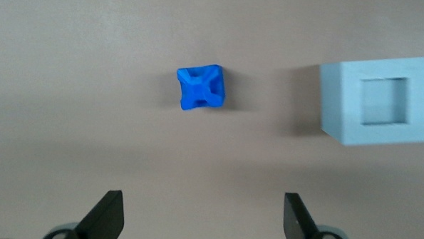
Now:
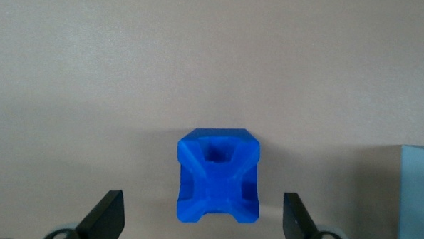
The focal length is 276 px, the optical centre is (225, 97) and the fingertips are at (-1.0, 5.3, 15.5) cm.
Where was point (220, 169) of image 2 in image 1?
[198, 79]
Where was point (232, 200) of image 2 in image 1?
[206, 94]
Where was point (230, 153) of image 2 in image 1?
[203, 72]
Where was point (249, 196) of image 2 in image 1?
[214, 92]
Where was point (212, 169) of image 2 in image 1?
[194, 80]
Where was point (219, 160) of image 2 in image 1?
[197, 76]
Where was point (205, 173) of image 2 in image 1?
[191, 82]
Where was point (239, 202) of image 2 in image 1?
[210, 95]
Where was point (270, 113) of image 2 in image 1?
[234, 53]
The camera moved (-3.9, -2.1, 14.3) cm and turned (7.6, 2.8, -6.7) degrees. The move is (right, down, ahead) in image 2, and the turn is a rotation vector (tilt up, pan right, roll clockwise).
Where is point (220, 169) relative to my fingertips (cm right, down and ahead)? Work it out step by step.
In image 1: (198, 79)
Lens distortion: small
Corrected for the turn = (198, 79) rotated by (-7.6, -2.8, 6.7) degrees = (184, 112)
Parallax in y = 112 − 169 = -57 px
Pixels from centre = 112 − 97 = 15 px
Depth = (focal length × move down − pixels from centre × move ahead) ÷ parallax = (276 × (-2.1) − 15 × 14.3) ÷ (-57) = (-579.6 − 214.5) ÷ (-57) = -794.1 ÷ (-57) = 13.9 cm
Right of the camera = (x − centre x) × depth ÷ focal length = (220 − 225) × 13.9 ÷ 276 = -0.3 cm
Down from the camera = (y − centre y) × depth ÷ focal length = (169 − 97) × 13.9 ÷ 276 = 3.6 cm
Offset = (right, down, depth) − fingertips = (-0.3, 3.6, 13.9) − (-1.0, 5.3, 15.5) = (0.7, -1.7, -1.6) cm
Between the fingers? no
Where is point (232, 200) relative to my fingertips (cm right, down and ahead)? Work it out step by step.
In image 1: (206, 94)
Lens distortion: small
Corrected for the turn = (206, 94) rotated by (-7.6, -2.8, 6.7) degrees = (191, 128)
Parallax in y = 128 − 200 = -72 px
Pixels from centre = 128 − 97 = 31 px
Depth = (focal length × move down − pixels from centre × move ahead) ÷ parallax = (276 × (-2.1) − 31 × 14.3) ÷ (-72) = (-579.6 − 443.3) ÷ (-72) = -1022.9 ÷ (-72) = 14.2 cm
Right of the camera = (x − centre x) × depth ÷ focal length = (232 − 225) × 14.2 ÷ 276 = 0.4 cm
Down from the camera = (y − centre y) × depth ÷ focal length = (200 − 97) × 14.2 ÷ 276 = 5.3 cm
Offset = (right, down, depth) − fingertips = (0.4, 5.3, 14.2) − (-1.0, 5.3, 15.5) = (1.4, 0.0, -1.3) cm
Between the fingers? yes
